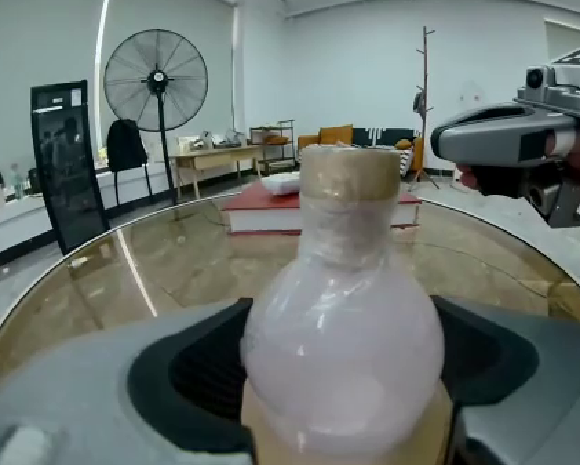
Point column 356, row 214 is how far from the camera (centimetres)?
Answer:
6.5
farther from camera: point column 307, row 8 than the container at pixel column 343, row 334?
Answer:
yes
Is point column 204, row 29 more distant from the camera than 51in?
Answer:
yes
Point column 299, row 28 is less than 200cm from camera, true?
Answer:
no
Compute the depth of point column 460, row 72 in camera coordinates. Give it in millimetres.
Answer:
1578
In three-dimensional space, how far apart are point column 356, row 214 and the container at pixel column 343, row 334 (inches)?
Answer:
1.7
